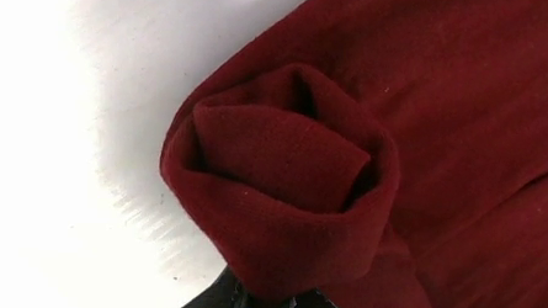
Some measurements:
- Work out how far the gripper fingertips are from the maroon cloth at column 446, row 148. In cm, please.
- 7.0 cm
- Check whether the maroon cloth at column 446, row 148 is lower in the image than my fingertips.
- no
